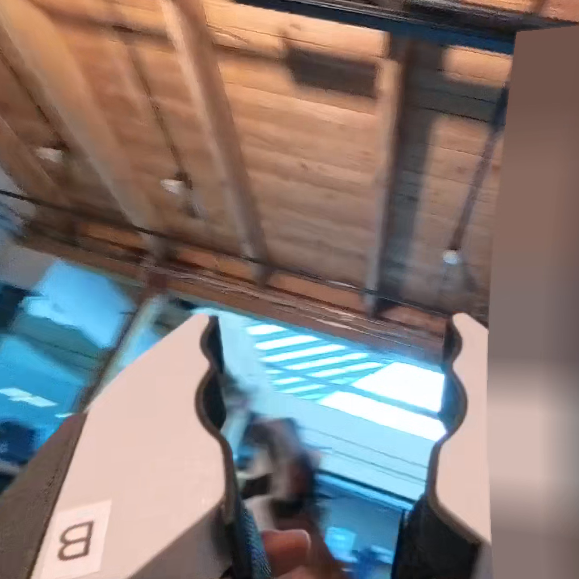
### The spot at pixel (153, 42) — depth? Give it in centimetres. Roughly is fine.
343 cm

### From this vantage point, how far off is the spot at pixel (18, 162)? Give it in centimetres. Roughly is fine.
514 cm

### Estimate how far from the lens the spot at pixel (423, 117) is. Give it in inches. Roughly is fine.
118 in

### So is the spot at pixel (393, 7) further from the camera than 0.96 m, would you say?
Yes

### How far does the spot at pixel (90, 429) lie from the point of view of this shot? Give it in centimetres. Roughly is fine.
9 cm

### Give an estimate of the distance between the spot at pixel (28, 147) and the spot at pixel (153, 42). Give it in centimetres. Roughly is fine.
243 cm

